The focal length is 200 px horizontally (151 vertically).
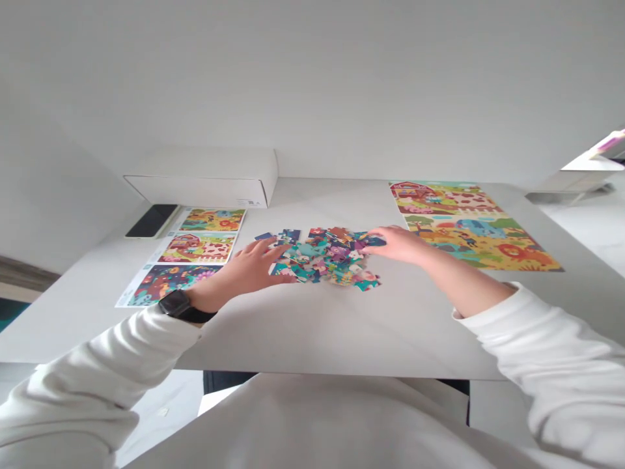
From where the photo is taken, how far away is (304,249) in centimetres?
48.4

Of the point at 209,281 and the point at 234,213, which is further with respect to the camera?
the point at 234,213

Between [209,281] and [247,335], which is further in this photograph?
[247,335]

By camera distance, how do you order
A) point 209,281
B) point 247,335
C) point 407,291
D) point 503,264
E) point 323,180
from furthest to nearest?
point 323,180 > point 503,264 > point 407,291 > point 247,335 > point 209,281

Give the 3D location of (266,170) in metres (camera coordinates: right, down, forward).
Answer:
(-0.146, -0.267, 0.661)

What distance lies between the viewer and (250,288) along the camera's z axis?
1.117 feet

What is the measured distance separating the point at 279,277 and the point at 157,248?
345 millimetres

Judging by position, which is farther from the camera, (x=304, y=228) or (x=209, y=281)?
(x=304, y=228)

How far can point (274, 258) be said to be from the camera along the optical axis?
1.279 ft

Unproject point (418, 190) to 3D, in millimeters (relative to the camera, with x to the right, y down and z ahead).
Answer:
(367, -202, 718)

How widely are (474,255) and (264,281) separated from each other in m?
0.50

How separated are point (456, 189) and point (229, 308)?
33.47 inches

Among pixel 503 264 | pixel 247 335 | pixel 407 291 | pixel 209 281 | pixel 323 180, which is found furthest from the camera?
pixel 323 180

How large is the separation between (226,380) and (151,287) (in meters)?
0.30

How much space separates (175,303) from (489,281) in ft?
1.53

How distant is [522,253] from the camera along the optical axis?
519 millimetres

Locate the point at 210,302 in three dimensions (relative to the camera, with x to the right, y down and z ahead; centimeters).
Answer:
(-15.0, 13.2, 29.6)

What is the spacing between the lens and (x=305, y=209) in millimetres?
617

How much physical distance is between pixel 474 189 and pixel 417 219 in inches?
13.27

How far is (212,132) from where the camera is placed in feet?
2.33

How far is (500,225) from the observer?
0.59 meters

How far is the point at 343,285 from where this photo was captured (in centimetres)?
41.4

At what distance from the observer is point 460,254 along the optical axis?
1.649ft
